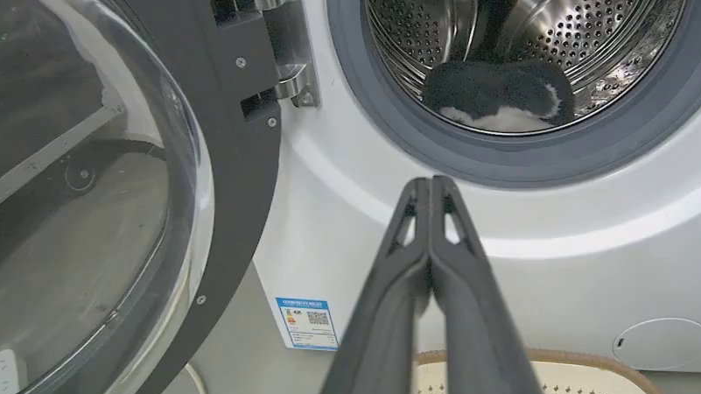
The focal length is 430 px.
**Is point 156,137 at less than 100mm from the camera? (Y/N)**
N

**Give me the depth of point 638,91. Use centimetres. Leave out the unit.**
37.7

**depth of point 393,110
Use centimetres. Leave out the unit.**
39.9

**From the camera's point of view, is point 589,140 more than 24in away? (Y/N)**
N

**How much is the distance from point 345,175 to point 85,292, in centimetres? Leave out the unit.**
23.2

